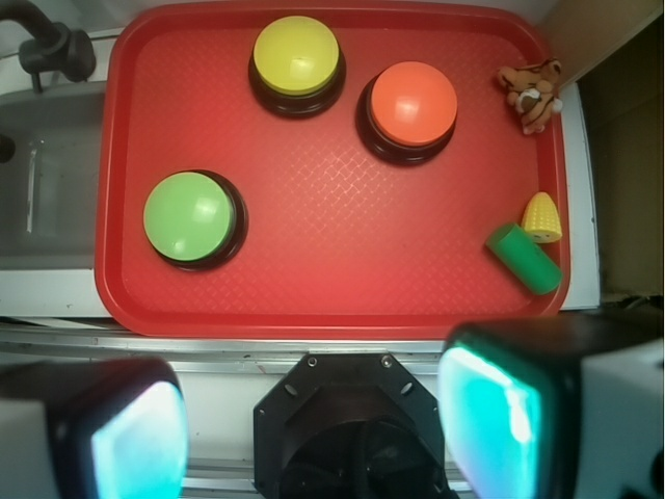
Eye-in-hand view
Prompt: Find a green button and give the pixel.
Response: <189, 217>

Prompt: Depth estimate for point <398, 236>, please. No need to be exact.
Response: 0.30 m

